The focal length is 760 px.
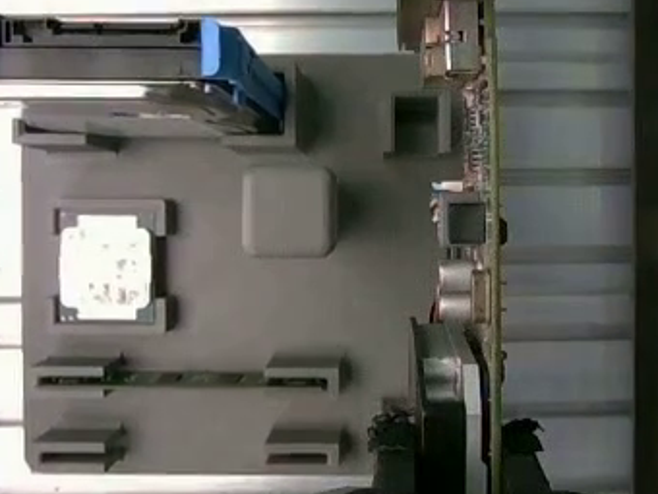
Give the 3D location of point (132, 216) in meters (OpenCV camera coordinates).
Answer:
(-0.092, -0.015, 0.374)

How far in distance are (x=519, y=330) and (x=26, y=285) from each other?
247mm

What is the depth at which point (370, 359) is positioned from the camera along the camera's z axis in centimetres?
38.4

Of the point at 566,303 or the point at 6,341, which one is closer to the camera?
the point at 566,303

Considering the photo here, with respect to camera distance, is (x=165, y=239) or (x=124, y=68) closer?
(x=124, y=68)

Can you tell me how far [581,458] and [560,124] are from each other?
0.170 m

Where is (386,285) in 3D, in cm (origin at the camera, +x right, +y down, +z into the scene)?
(2.9, 1.9, 38.1)

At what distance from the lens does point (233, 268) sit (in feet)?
1.266

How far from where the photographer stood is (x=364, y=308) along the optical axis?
0.383m

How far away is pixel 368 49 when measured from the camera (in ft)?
1.248

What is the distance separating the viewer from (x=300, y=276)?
384mm

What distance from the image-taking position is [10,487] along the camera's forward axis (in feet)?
1.352

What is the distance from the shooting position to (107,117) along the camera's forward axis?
28.7 centimetres

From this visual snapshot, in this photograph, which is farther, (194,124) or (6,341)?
(6,341)

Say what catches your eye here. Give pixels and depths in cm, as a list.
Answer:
- gpu (469, 216): 14.7 cm

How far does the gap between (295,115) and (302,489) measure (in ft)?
0.627

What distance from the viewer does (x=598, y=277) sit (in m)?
0.375

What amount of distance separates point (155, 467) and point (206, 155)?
157 millimetres
